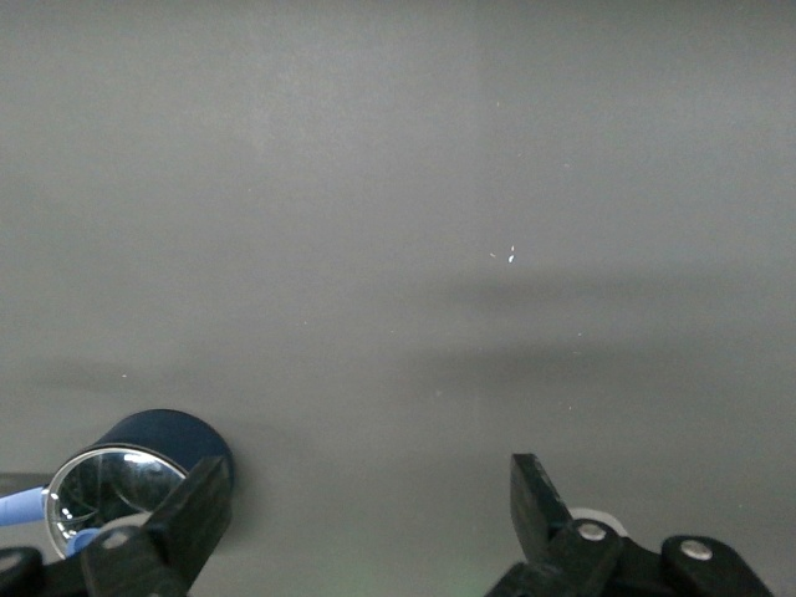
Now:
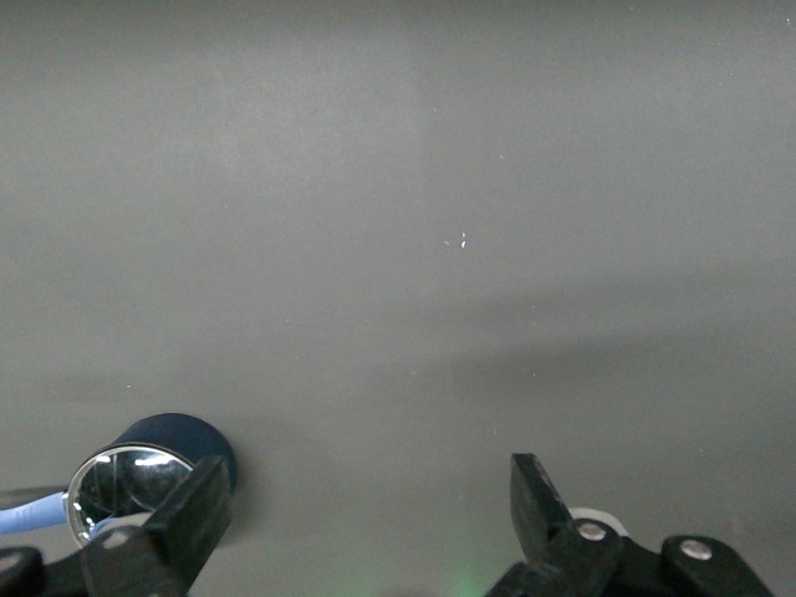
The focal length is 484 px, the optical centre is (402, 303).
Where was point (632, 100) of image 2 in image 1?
[723, 114]
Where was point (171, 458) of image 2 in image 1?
[163, 464]
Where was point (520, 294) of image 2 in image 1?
[567, 319]
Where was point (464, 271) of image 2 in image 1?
[508, 288]
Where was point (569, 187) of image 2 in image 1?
[637, 206]
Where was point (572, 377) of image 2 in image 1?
[612, 414]
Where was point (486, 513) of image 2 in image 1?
[499, 547]
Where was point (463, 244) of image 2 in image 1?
[510, 258]
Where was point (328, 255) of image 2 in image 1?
[359, 255]
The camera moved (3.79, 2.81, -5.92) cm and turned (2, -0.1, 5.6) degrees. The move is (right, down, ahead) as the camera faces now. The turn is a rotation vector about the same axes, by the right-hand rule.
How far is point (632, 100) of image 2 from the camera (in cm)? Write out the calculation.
Same point in image 1: (723, 114)
Lens distortion: small
Without the rotation = (723, 114) rotated by (-2, 0.1, -5.6) degrees = (701, 103)
Shift in x = 701 - 632 = 69 px
Pixels from centre = 701 - 402 = 299 px
Depth = (focal length * move right - pixels from centre * move ahead) / shift = (484 * 3.79 - 299 * (-5.92)) / 69 = (1834.36 - (-1770.08)) / 69 = 3604.44 / 69 = 52.2 cm
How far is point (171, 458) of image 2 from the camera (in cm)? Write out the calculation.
Same point in image 1: (163, 464)
Lens distortion: small
Without the rotation = (163, 464) rotated by (-2, 0.1, -5.6) degrees = (179, 506)
Shift in y = 506 - 458 = 48 px
Pixels from centre = 506 - 303 = 203 px
Depth = (focal length * move down - pixels from centre * move ahead) / shift = (484 * 2.81 - 203 * (-5.92)) / 48 = (1360.04 - (-1201.76)) / 48 = 2561.8 / 48 = 53.4 cm
